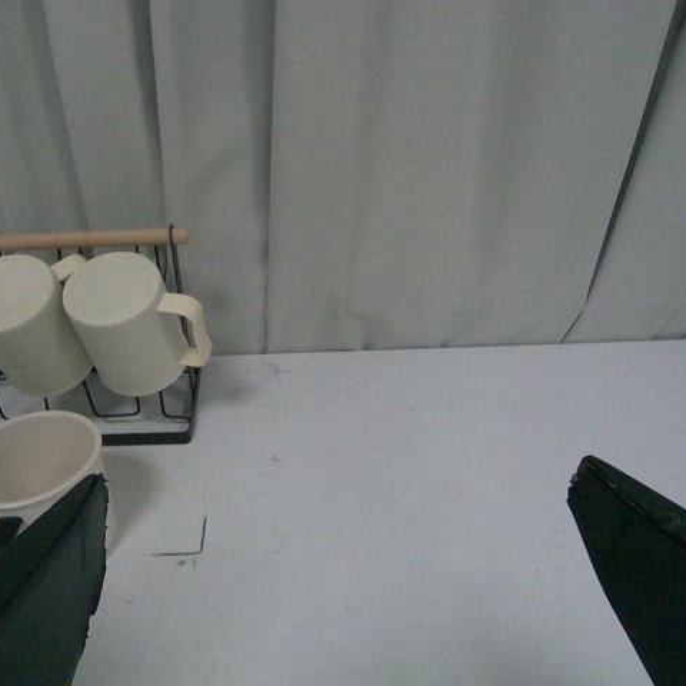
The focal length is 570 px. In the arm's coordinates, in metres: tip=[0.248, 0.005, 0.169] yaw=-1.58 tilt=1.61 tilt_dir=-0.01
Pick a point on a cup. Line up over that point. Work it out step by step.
Cup: pixel (27, 458)
Spot straight below the gripper: below the image
Offset right in the image ≈ -0.194 m
Offset up in the image ≈ 0.255 m
Image right, in the arm's axes = (cos(yaw), sin(yaw)) = (cos(-1.58), sin(-1.58)) = (-0.009, -1.000)
Image up, in the arm's axes = (-sin(yaw), cos(yaw)) = (1.000, -0.009)
Move = offset right × image right + offset up × image up = -0.194 × (-0.009, -1.000) + 0.255 × (1.000, -0.009) = (0.257, 0.192) m
Target = tip + move = (0.248, 0.005) + (0.257, 0.192) = (0.505, 0.197) m
Distance to move = √(0.257² + 0.192²) = 0.321 m
Lined up before moving (within 0.02 m)? 0.321 ≥ 0.02, so no
